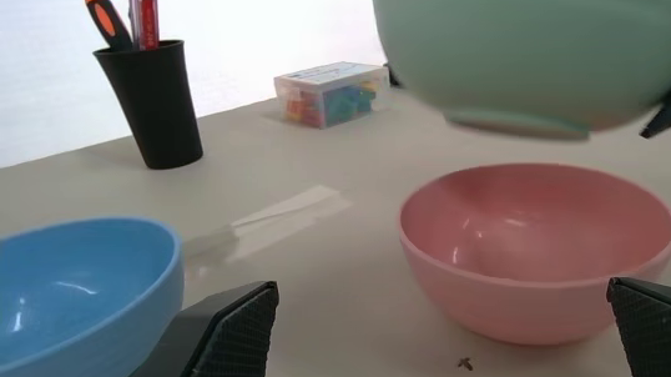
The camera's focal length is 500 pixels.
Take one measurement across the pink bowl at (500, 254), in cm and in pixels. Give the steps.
True size ≈ 10.8 cm
Edges: (405, 254), (670, 254)
Apparent size = 670 - 405 = 265 px
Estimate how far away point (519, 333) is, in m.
0.22
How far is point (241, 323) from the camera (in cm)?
8.2
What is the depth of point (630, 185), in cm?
26.0
